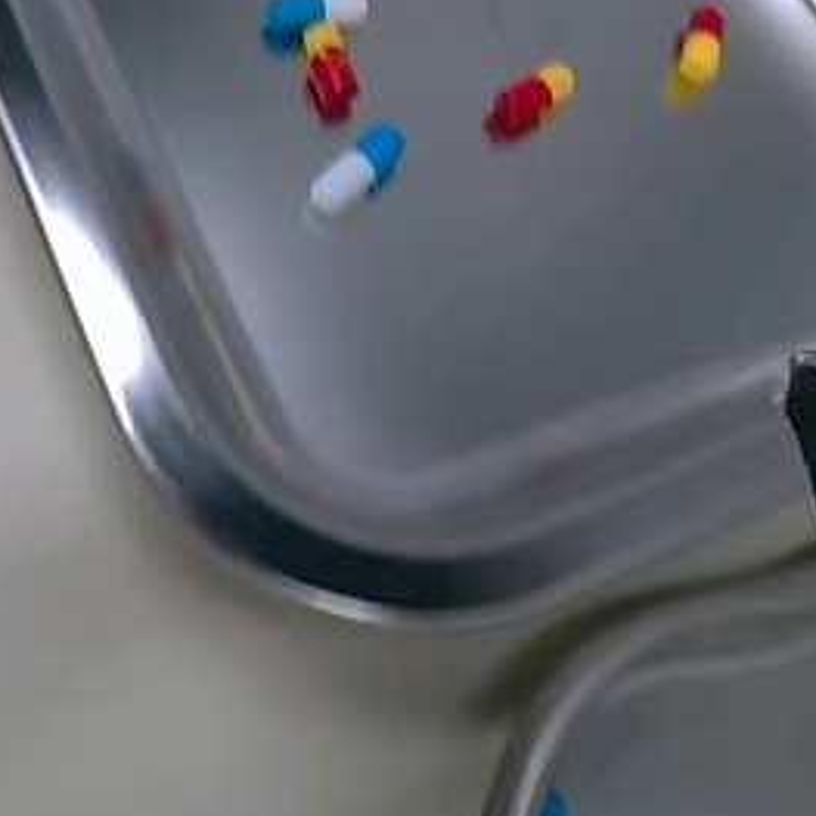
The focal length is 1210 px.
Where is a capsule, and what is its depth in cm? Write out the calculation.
Position in the image: (367, 159)
Opposite edges: (317, 214), (398, 133)
Size in the image = √((398 − 317)² + (214 − 133)²) = 115 px
Real size ≈ 2.2 cm
Distance from the camera = focal length × real size / size in the image = 1210 × 2.2 / 115 = 23.1 cm
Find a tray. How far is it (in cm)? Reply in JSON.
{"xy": [473, 398], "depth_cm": 21.1}
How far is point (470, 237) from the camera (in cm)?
22.9
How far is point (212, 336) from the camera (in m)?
0.204
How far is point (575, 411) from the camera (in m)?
0.213
